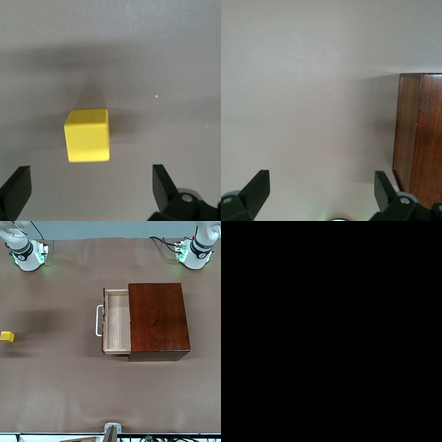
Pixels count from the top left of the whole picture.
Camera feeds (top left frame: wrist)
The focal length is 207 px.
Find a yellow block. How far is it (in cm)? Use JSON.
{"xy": [87, 135], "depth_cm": 23.7}
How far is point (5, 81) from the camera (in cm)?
26.9
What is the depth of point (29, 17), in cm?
24.5
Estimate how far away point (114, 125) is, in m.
0.284
